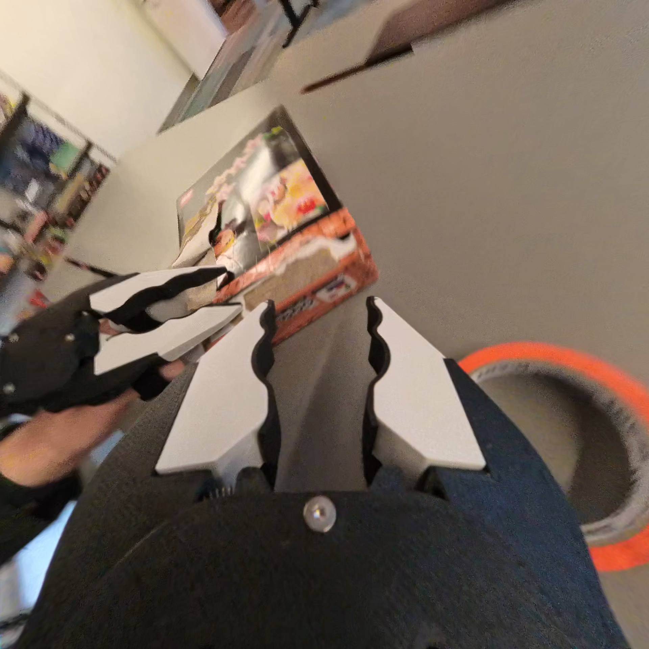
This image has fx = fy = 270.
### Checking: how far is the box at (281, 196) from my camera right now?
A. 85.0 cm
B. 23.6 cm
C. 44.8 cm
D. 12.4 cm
B. 23.6 cm

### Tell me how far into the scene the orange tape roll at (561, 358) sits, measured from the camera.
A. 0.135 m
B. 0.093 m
A. 0.135 m

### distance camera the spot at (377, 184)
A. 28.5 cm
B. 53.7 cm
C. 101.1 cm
A. 28.5 cm

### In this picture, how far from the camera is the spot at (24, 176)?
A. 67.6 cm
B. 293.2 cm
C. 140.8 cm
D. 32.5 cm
B. 293.2 cm

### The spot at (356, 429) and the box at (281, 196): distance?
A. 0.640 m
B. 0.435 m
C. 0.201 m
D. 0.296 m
C. 0.201 m

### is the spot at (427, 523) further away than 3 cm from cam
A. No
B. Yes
B. Yes

